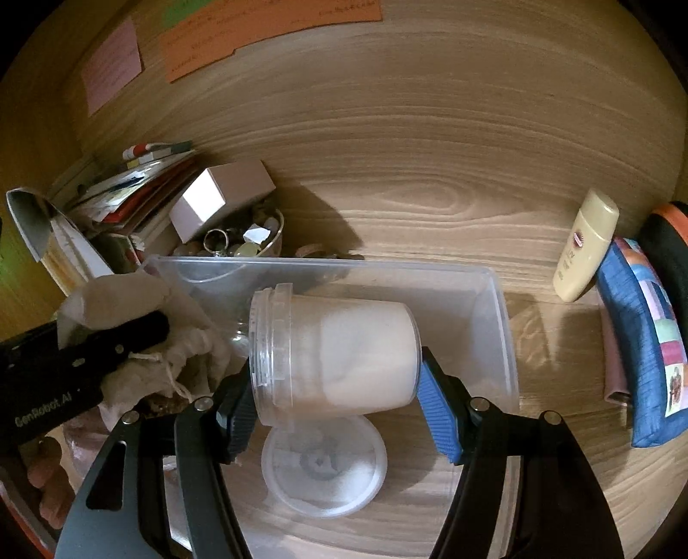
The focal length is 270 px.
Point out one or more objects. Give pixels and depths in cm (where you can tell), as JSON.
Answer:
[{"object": "light wood-grain desktop", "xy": [430, 207], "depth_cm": 21.2}, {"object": "orange paper note", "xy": [266, 32]}]

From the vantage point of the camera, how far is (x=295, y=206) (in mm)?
244

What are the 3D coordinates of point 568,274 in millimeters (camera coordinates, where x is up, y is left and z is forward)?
(10, -197, 166)

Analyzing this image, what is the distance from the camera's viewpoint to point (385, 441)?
13.8 centimetres

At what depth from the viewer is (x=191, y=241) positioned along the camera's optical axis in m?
0.204

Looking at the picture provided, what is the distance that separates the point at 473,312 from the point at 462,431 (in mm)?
87

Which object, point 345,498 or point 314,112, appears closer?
point 345,498

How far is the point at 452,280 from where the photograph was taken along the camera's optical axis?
5.08 inches

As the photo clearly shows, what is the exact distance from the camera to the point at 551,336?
16.2cm

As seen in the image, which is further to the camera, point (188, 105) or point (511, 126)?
point (188, 105)

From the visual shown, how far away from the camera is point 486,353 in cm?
11.3

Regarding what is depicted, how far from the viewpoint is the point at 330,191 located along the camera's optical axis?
0.225 meters

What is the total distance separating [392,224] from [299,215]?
0.295ft

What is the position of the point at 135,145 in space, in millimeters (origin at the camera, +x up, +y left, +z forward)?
(168, 245, 211)

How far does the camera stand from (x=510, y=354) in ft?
0.301

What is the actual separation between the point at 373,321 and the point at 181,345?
0.317ft

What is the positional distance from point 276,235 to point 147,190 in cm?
12.1

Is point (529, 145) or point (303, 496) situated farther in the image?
point (529, 145)
